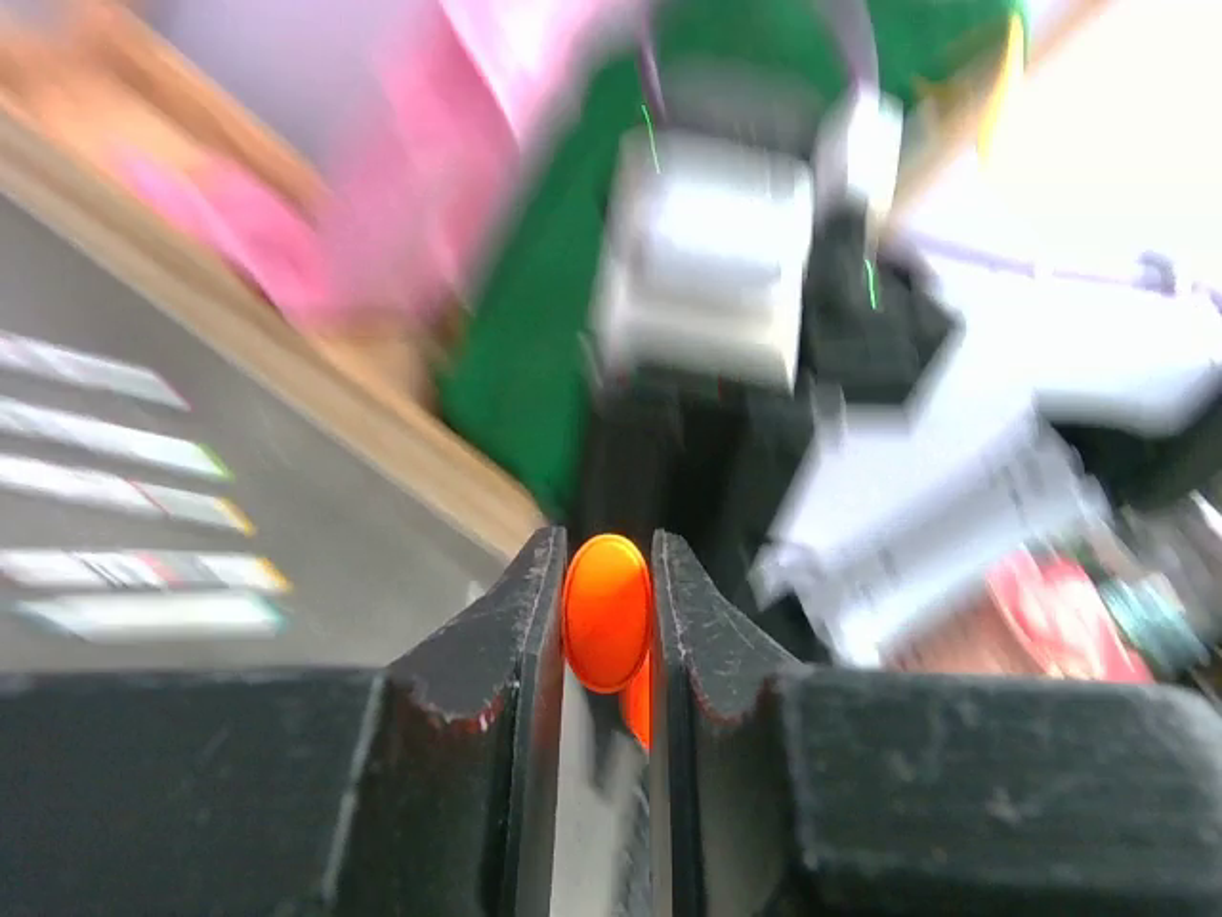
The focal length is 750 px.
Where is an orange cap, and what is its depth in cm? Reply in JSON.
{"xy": [608, 593], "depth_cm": 12.3}
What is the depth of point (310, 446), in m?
0.522
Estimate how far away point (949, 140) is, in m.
0.506
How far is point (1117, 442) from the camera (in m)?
0.433
